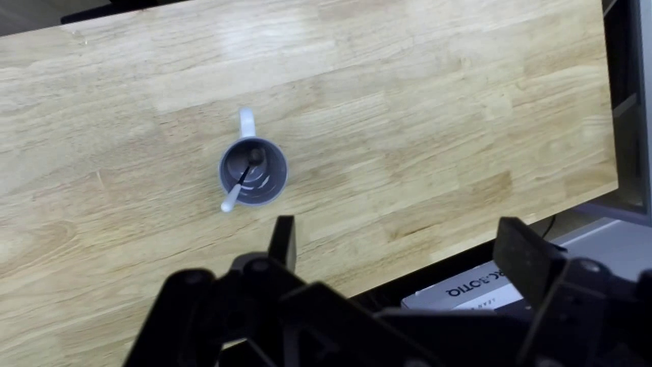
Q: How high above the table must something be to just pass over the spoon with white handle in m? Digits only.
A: 0.166
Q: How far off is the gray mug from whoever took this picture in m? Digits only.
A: 0.542
